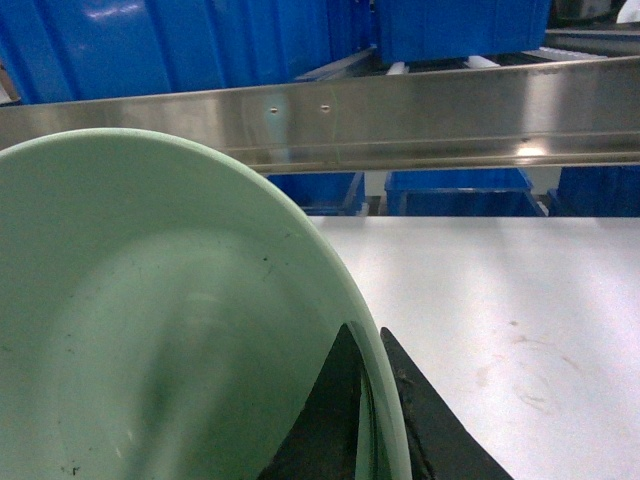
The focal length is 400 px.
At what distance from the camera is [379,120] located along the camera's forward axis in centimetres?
43.4

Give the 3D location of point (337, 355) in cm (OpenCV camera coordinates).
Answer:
(0.2, 2.1, 8.0)

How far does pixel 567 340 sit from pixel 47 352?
15.07 inches

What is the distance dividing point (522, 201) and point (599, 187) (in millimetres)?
314

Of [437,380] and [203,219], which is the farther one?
[437,380]

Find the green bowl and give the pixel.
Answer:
[149, 319]

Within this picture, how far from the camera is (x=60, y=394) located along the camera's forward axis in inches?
4.67

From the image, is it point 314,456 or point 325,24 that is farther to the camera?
point 325,24

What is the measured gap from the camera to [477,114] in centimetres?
41.5

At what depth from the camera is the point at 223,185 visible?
79 mm

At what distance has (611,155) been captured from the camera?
0.415 metres

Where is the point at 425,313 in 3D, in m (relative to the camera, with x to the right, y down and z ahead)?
(0.098, 0.063, 0.398)

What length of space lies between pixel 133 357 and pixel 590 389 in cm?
34.0

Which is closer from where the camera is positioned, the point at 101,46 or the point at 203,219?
the point at 203,219

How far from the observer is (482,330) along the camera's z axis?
1.227 ft

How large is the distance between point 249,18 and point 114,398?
1.384ft

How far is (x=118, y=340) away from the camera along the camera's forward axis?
0.120m

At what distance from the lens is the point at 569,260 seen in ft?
1.439
